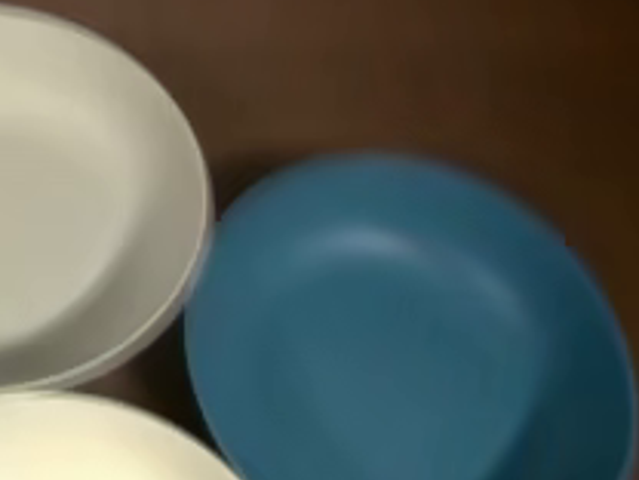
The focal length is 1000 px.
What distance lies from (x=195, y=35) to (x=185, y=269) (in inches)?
7.30

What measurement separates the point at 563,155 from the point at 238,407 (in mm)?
255

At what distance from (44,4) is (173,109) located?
0.442ft

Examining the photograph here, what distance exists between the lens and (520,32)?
0.632 metres

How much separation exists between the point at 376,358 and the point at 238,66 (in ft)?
0.607

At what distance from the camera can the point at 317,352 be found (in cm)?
47.3

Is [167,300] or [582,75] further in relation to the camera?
[582,75]

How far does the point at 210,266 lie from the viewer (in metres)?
0.434

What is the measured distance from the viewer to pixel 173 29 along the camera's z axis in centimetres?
55.8

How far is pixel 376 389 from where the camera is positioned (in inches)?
18.62

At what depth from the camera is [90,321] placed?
0.447 meters

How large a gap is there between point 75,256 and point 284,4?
214 millimetres

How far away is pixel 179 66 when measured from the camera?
54.5 cm

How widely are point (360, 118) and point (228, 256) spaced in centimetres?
15.1

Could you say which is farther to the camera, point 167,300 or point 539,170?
point 539,170

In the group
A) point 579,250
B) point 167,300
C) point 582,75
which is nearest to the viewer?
point 167,300

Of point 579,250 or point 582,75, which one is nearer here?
point 579,250

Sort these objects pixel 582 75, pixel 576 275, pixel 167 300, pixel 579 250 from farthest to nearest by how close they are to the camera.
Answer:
pixel 582 75 > pixel 579 250 > pixel 576 275 > pixel 167 300

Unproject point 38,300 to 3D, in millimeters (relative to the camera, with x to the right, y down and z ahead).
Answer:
(-131, 28, 449)

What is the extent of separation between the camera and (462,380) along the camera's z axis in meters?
0.488

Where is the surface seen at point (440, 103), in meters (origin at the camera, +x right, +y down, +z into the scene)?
(0.066, -0.077, 0.583)

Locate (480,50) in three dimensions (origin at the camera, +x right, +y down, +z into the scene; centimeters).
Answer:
(9.2, -11.2, 61.5)

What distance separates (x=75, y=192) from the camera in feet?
1.580
